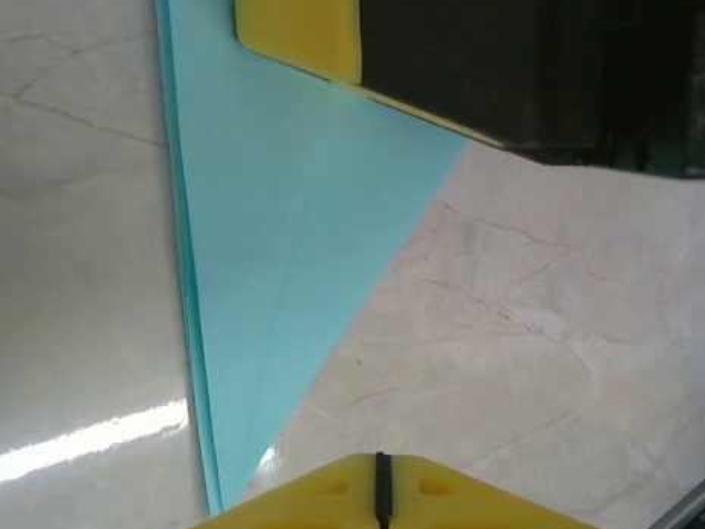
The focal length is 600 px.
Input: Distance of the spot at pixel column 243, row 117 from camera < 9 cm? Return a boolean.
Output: false
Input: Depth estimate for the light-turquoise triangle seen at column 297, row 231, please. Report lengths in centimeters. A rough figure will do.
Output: 15
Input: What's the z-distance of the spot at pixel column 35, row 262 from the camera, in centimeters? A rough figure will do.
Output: 12
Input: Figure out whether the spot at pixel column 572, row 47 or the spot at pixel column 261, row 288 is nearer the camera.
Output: spot at pixel column 572, row 47
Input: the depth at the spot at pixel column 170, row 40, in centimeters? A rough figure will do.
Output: 13
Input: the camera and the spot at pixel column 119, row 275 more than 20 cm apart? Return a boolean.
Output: false
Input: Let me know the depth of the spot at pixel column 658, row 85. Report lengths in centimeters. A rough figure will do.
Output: 9
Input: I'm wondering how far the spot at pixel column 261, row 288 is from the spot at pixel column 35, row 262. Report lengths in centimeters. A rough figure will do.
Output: 5
